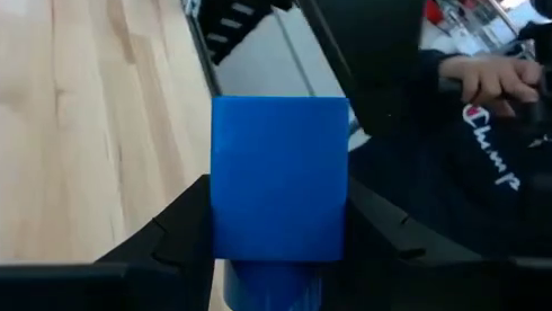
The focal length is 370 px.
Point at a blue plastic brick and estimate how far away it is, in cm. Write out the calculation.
Pixel: (279, 136)
Edge pixels: (278, 261), (280, 98)
Span in the image = √((280 - 278)² + (261 - 98)²) = 163 px
True span ≈ 3.7 cm
Distance from the camera = focal length × true span / span in the image = 370 × 3.7 / 163 = 8.4 cm
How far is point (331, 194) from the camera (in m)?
0.08
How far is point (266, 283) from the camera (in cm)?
8.6
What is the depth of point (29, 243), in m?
0.25
